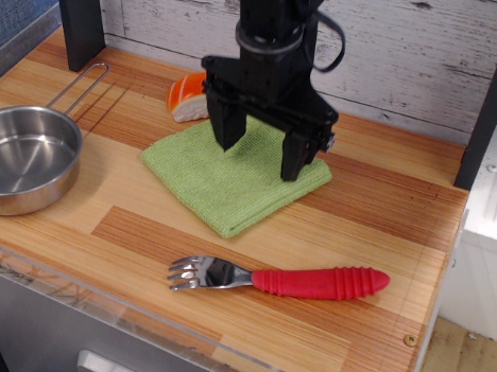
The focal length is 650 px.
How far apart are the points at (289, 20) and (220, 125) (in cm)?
10.8
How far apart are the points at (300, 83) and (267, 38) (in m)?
0.054
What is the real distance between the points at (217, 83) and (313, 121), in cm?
7.4
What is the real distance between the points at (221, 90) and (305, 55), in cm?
6.3
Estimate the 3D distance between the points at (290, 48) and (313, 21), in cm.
3.4
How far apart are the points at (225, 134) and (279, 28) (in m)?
0.114
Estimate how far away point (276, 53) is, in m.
0.376
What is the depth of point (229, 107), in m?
0.451
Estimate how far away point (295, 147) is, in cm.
41.7
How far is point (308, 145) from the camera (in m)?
0.416
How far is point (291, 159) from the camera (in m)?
0.428
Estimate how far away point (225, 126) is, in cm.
45.9
